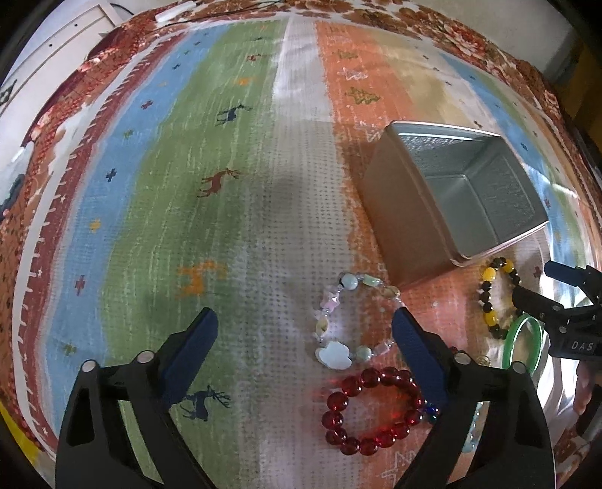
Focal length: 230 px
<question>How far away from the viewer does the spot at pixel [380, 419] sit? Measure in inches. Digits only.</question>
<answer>4.7</answer>
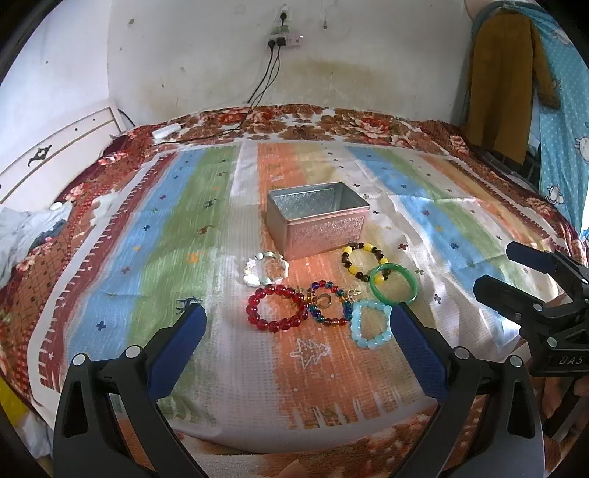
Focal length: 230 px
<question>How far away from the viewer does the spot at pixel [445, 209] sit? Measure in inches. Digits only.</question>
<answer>19.2</answer>
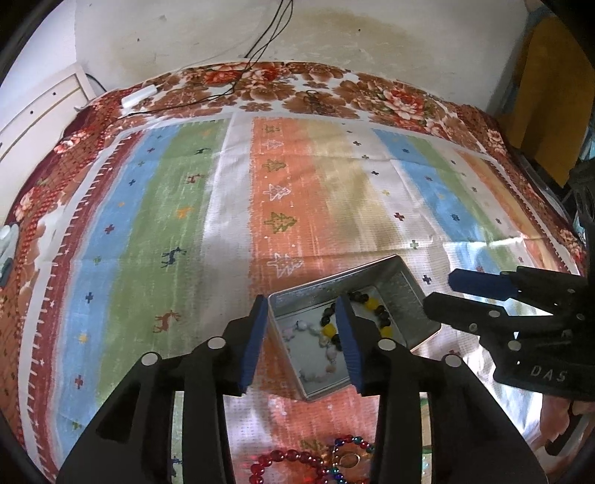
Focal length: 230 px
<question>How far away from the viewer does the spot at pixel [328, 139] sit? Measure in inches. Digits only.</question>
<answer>18.6</answer>
